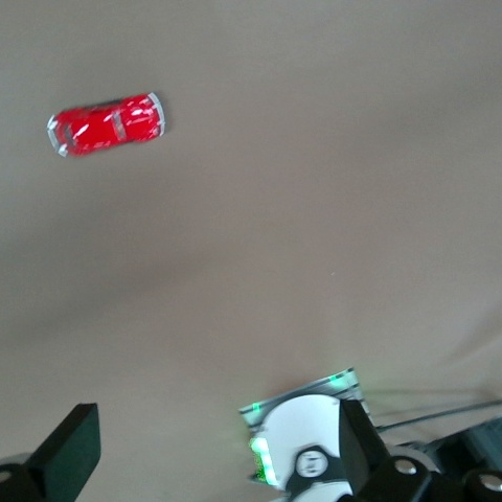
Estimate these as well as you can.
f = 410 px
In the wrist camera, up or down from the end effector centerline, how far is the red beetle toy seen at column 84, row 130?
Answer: 6.4 inches up
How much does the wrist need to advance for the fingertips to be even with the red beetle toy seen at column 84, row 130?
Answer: approximately 9.5 inches
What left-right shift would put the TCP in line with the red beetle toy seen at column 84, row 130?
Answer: 5.8 inches to the left
